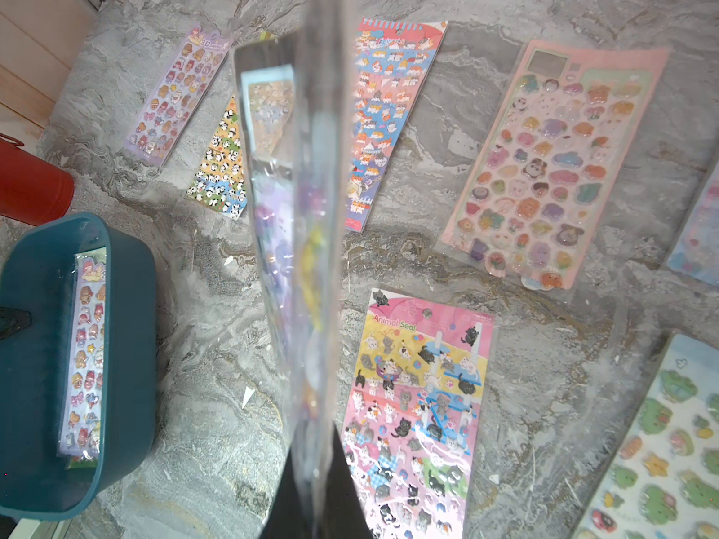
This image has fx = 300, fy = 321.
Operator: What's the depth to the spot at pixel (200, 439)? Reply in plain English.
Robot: It's about 27.7 cm away.
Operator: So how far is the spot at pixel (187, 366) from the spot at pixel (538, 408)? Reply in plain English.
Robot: I get 31.4 cm.
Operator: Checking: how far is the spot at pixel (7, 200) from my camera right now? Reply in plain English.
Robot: Around 33.6 cm.
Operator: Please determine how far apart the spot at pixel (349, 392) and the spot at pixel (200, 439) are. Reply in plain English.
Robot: Around 15.7 cm.
